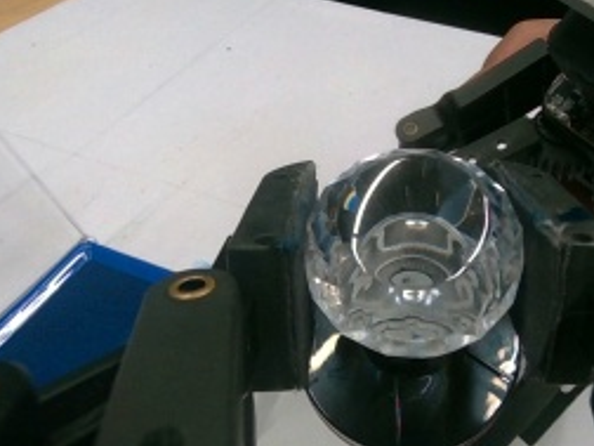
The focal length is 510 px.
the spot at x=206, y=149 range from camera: 33 centimeters
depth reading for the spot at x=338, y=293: 9 centimeters
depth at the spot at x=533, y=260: 8 centimeters
